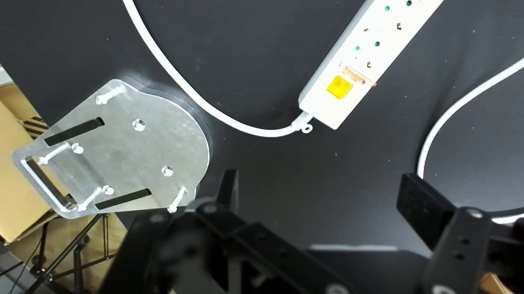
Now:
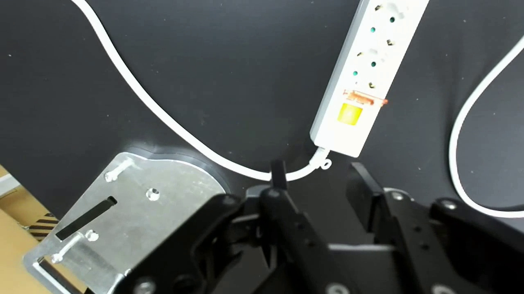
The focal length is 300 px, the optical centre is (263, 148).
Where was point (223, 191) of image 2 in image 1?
[204, 137]
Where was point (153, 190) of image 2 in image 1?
[139, 121]
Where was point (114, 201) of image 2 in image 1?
[102, 123]
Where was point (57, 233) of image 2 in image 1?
[45, 139]
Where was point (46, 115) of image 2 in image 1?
[48, 24]
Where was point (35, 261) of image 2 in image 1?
[23, 159]
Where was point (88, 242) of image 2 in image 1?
[73, 153]
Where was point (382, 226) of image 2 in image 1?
on the gripper
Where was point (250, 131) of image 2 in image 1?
[241, 88]
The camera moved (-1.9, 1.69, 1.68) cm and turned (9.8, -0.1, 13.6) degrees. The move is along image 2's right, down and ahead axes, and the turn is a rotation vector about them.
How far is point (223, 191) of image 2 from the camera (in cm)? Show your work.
In image 1: (204, 137)
Lens distortion: small
Without the rotation = (204, 137) rotated by (-9.8, 0.1, -13.6) degrees = (209, 202)
Shift in x = 209 − 223 = -14 px
Pixels from centre = 209 − 263 = -54 px
Depth = (focal length × move right − pixels from centre × move ahead) / shift = (300 × (-1.9) − (-54) × 1.68) / (-14) = (-570 − (-90.72)) / (-14) = -479.28 / (-14) = 34.2 cm
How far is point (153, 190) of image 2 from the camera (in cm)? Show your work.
In image 1: (139, 121)
Lens distortion: small
Without the rotation = (139, 121) rotated by (-9.8, 0.1, -13.6) degrees = (142, 202)
Shift in y = 202 − 190 = 12 px
Pixels from centre = 202 − 148 = 54 px
Depth = (focal length × move down − pixels from centre × move ahead) / shift = (300 × 1.69 − 54 × 1.68) / 12 = (507 − 90.72) / 12 = 416.28 / 12 = 34.7 cm
